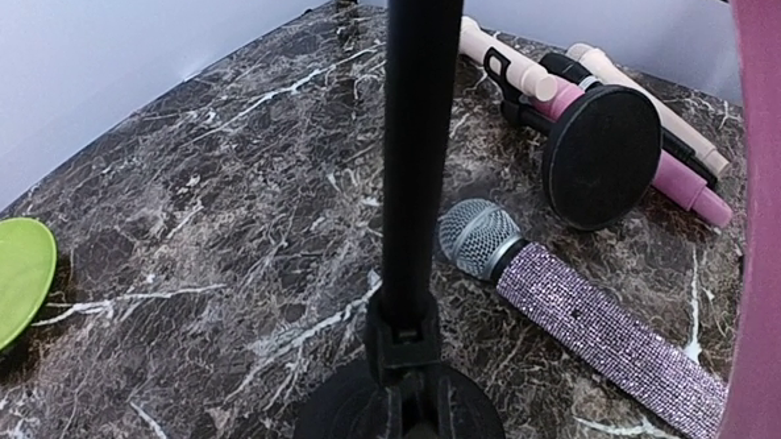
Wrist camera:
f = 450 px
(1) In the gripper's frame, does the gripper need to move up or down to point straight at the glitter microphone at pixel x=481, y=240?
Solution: down
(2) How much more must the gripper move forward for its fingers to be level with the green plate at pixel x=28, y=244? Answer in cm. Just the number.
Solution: 17.2
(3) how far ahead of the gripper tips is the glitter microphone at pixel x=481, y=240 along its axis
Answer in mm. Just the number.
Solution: 169
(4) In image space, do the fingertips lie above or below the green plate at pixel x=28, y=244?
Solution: Below
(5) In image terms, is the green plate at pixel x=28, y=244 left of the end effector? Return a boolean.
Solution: True
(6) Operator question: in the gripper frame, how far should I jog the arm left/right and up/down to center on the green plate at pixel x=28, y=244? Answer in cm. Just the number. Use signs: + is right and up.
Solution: (-33.3, -9.1)
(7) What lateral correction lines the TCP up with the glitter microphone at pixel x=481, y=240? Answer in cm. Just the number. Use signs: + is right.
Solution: 4.0
